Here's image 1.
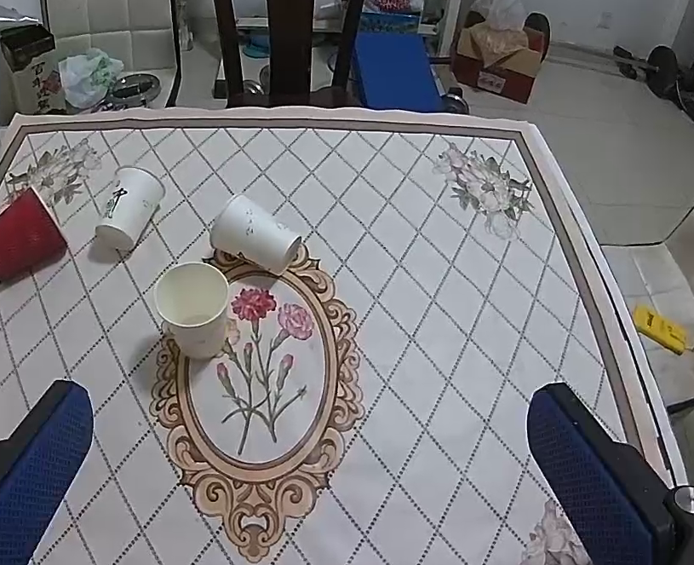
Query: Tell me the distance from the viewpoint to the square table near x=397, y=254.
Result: 25.5in.
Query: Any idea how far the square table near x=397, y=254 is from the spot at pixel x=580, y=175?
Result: 64.3in.
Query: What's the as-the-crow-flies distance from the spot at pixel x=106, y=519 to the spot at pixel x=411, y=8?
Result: 83.8in.
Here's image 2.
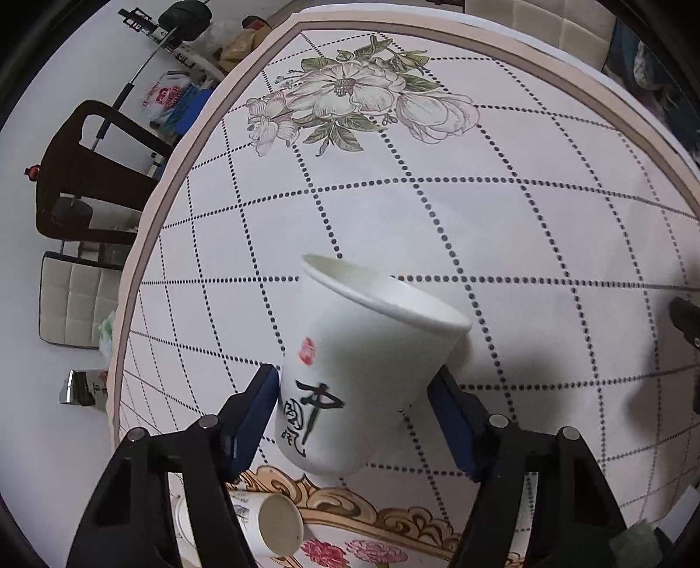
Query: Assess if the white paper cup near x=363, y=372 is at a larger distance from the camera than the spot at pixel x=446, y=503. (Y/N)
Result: N.
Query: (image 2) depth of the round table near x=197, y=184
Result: 8.3in.
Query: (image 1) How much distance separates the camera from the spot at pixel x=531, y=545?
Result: 17.5in.
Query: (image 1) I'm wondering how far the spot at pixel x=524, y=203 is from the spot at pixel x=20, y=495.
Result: 29.0in.
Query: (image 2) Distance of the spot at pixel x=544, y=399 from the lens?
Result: 4.5in.
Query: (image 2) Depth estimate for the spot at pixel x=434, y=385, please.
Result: 4.0in.
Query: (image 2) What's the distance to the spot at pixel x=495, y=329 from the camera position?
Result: 5.0in.
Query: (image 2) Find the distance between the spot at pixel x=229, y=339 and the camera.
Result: 7.3in.
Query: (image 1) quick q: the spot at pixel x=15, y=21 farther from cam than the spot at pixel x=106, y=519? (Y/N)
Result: Y.
